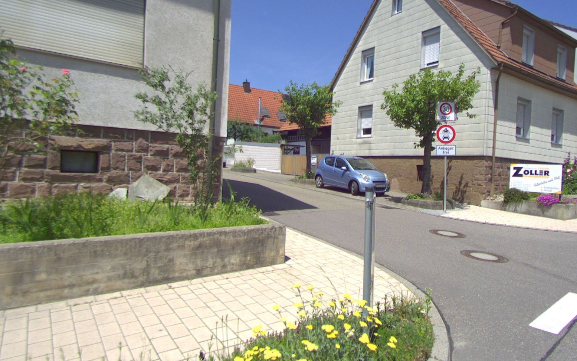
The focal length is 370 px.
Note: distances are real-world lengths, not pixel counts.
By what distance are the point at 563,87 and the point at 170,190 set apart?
16.9 m

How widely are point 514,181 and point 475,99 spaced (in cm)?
312

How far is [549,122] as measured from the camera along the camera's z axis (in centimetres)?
1543

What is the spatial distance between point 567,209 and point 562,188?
3.16m

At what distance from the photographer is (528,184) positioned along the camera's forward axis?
1210cm

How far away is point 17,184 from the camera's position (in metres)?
5.78

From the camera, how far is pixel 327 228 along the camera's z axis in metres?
7.75

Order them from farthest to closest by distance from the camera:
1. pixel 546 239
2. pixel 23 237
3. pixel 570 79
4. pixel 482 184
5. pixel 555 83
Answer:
pixel 570 79
pixel 555 83
pixel 482 184
pixel 546 239
pixel 23 237

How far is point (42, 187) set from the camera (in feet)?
19.5

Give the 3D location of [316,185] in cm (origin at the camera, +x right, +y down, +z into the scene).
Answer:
(129, 22, 1681)

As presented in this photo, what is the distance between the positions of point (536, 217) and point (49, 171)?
40.4 ft

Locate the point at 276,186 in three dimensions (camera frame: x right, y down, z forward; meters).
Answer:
(-0.48, 0.24, 15.28)

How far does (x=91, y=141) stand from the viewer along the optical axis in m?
6.27

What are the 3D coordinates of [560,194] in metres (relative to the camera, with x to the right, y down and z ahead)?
(10.17, 0.49, 13.32)

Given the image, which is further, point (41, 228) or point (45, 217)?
point (45, 217)

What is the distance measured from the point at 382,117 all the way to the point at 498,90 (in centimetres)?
521

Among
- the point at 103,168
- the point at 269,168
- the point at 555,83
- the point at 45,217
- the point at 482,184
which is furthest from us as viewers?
the point at 269,168

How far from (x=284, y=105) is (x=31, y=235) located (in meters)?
13.7

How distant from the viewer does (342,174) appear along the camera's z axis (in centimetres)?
1471

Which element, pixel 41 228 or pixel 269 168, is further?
pixel 269 168

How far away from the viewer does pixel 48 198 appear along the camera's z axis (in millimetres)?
5347

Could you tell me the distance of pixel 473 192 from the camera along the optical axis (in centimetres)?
1327

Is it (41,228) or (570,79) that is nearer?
(41,228)
